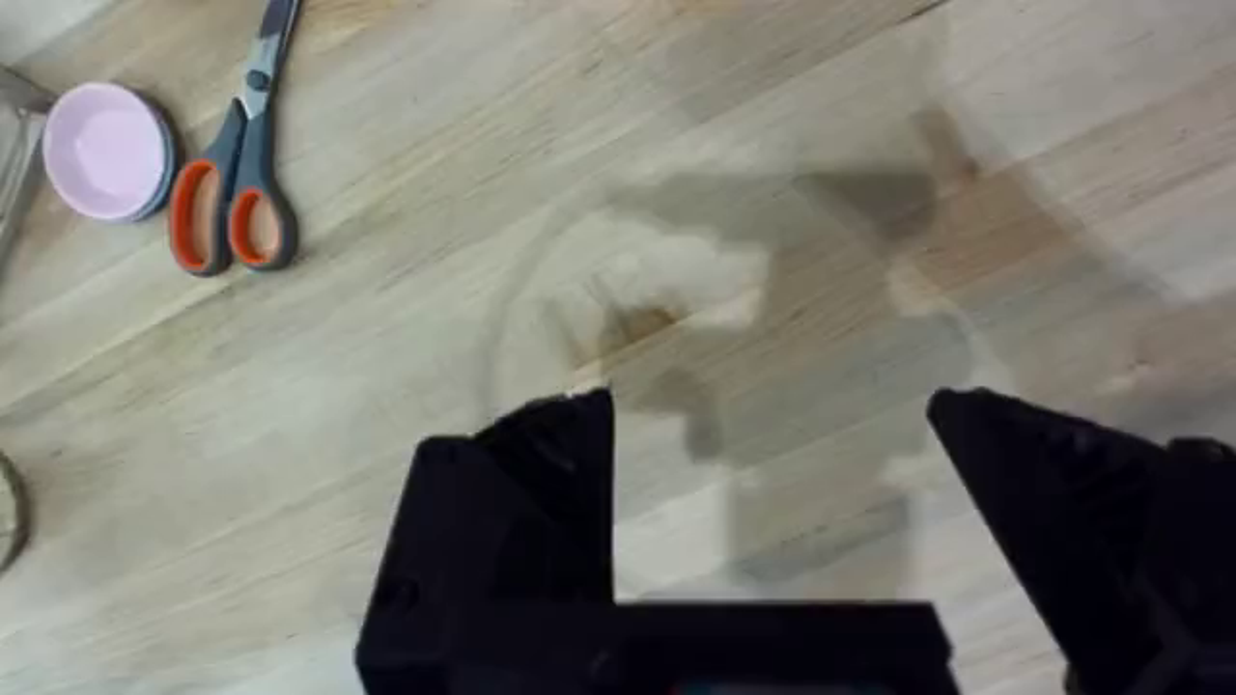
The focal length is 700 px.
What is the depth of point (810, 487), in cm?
39.1
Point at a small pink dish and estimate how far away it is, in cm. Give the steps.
Location: (111, 149)
Endpoints: (42, 132), (174, 171)
Span in the image = √((174 - 42)² + (171 - 132)²) = 138 px
Real span ≈ 8.6 cm
Distance from the camera = focal length × real span / span in the image = 700 × 8.6 / 138 = 43.6 cm
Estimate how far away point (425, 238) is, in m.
0.409
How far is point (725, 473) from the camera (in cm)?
39.8
